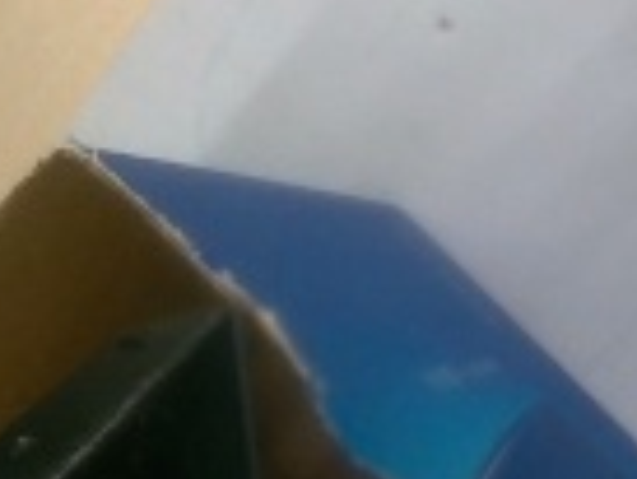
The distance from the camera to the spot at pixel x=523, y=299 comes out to 13.1 inches.
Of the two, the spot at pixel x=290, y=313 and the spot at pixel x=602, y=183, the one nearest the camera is the spot at pixel x=290, y=313.
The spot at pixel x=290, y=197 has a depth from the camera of 10.7 inches.
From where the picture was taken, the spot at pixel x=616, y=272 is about 12.5 inches away.
